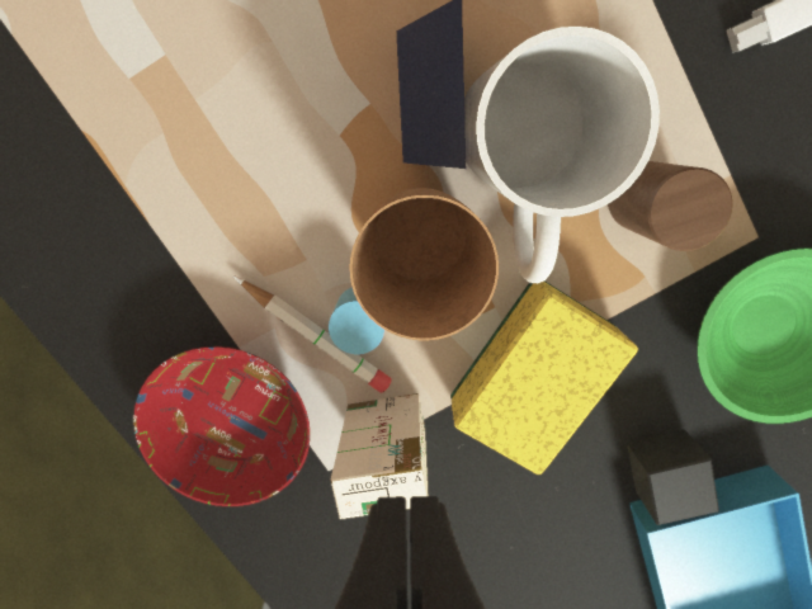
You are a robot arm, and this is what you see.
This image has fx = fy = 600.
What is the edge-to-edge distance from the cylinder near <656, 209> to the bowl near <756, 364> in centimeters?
3.8 cm
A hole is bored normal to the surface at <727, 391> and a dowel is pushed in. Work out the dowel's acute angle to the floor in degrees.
38°
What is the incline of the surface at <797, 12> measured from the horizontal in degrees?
0°
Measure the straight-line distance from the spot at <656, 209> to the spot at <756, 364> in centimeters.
14.4 cm
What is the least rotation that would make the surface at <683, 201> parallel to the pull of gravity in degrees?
90°
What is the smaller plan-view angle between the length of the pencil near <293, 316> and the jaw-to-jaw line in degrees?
39°
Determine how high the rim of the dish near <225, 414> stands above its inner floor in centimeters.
2.7 cm
